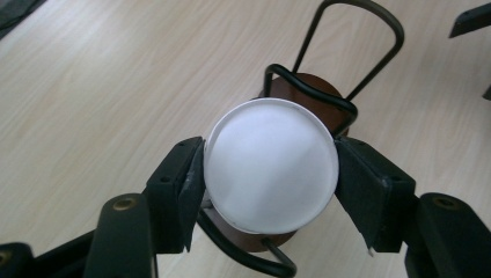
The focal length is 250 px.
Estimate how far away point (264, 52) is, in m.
0.315
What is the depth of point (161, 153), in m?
0.272
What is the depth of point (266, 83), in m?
0.191
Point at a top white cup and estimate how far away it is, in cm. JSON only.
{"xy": [270, 166], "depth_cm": 9.2}
